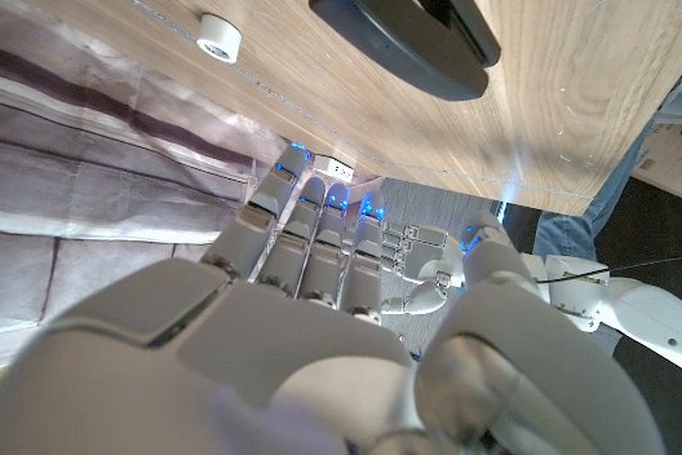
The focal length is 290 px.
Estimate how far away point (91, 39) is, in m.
0.492
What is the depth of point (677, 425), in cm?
152.5
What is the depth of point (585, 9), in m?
0.166
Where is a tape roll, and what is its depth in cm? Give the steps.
Position in the image: (218, 36)
Endpoints: (214, 57), (223, 19)
Span in pixels = sqrt((223 - 214)^2 + (57 - 19)^2) = 39 px
Real span: about 4.0 cm
Depth = focal length * real span / span in pixels = 290 * 4.0 / 39 = 29.7 cm
